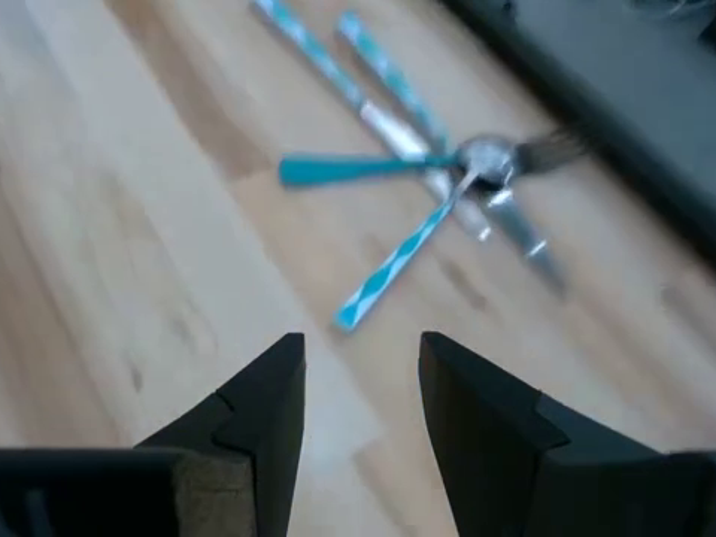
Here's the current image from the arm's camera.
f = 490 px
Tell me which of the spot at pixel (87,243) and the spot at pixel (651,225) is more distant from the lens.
spot at pixel (651,225)

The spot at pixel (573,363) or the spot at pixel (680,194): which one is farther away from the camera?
spot at pixel (680,194)

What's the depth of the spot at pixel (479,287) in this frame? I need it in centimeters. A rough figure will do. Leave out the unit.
26

